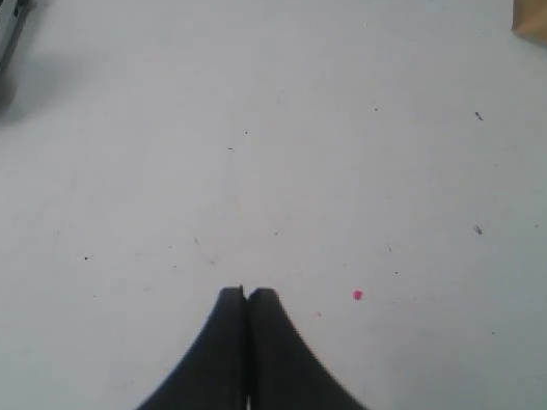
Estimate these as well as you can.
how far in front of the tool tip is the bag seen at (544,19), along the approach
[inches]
Around 8.2 inches.
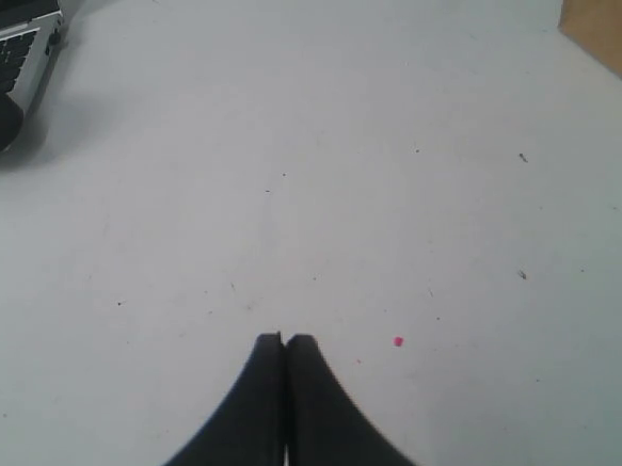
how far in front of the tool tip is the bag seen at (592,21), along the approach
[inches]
Around 8.2 inches.
